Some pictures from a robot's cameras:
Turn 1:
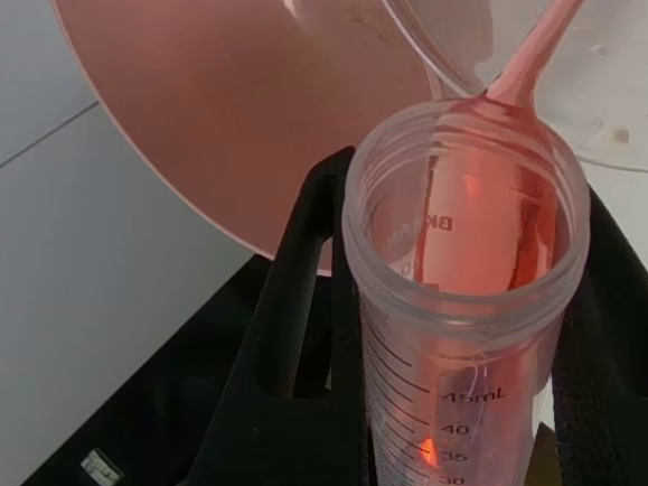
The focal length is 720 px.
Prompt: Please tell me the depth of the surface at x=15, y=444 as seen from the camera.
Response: 60.2 centimetres

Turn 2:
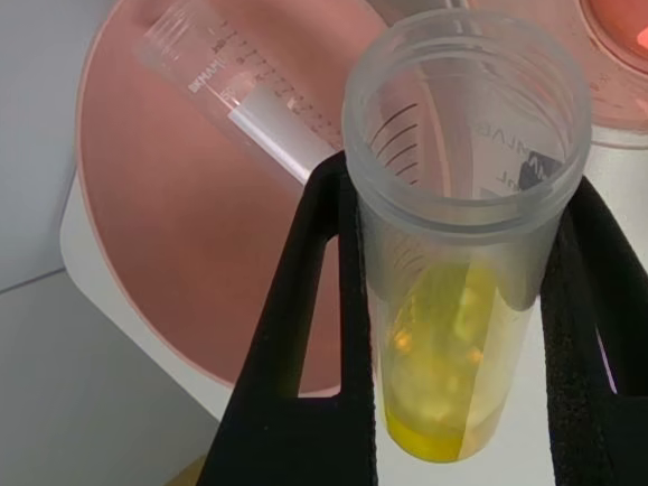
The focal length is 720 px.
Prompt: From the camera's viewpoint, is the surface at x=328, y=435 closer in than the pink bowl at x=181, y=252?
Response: yep

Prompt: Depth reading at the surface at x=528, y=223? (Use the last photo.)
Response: 9.7 centimetres

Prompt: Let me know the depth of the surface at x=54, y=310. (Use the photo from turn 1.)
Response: 52.3 centimetres

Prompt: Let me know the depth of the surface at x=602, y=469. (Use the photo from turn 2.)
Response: 7.2 centimetres

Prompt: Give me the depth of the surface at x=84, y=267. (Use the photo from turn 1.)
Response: 52.3 centimetres

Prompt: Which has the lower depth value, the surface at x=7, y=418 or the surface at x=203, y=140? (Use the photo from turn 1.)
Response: the surface at x=203, y=140

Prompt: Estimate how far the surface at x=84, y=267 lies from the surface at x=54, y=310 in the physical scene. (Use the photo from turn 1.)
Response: 3.6 centimetres

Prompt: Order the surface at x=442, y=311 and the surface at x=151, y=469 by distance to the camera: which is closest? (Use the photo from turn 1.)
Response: the surface at x=442, y=311

